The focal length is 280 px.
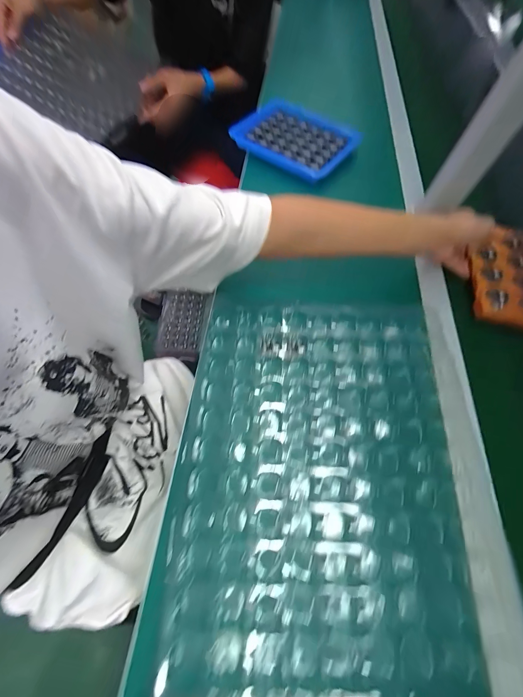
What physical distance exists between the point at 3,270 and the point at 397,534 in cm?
39.2

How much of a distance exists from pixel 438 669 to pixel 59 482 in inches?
15.55

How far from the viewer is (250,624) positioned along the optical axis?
0.813 feet

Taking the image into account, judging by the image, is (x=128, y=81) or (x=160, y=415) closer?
(x=160, y=415)

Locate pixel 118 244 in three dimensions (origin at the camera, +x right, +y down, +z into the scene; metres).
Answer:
(-0.117, -0.086, 0.223)

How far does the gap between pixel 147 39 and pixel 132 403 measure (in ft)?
3.11

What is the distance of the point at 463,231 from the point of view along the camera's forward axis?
0.34 meters

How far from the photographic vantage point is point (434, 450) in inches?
12.37

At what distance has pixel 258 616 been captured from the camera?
25.1 cm

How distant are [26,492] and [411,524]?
13.87 inches

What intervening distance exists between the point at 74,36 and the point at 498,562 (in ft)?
3.83

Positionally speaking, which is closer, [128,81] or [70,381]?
[70,381]

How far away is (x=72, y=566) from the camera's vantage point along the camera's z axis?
1.090 feet

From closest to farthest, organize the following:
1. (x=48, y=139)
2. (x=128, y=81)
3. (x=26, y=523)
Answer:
(x=48, y=139), (x=26, y=523), (x=128, y=81)

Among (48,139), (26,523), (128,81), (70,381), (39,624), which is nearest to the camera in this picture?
(48,139)

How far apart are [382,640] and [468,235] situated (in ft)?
1.40

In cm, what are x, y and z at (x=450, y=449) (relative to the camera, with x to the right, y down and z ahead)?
(20.2, 10.7, 31.1)

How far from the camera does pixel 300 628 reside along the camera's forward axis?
0.814 feet

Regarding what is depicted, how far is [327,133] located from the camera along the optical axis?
0.53 metres

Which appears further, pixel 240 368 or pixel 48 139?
pixel 240 368

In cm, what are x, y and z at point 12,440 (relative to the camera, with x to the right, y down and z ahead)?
(-20.4, 7.4, 22.7)

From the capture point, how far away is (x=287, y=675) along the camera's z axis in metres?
0.23

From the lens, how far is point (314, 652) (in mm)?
240
